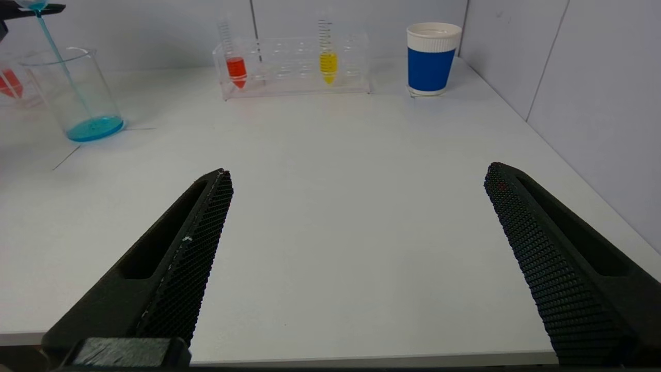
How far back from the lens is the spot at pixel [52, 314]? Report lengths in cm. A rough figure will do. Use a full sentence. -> The spot at pixel [52, 314] is at a depth of 24 cm.
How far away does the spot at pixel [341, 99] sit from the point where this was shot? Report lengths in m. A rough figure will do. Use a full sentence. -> Relative to the camera, the spot at pixel [341, 99] sits at a depth of 0.52 m.
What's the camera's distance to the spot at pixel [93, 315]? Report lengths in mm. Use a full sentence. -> Seen from the camera, the spot at pixel [93, 315] lies at a depth of 68 mm.
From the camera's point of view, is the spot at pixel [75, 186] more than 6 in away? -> Yes
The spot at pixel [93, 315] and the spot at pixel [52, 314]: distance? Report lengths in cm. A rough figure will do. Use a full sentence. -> The distance separating the spot at pixel [93, 315] and the spot at pixel [52, 314] is roughly 24 cm.
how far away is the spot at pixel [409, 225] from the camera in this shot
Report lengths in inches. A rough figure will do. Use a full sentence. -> In camera coordinates, the spot at pixel [409, 225] has a depth of 12 in.
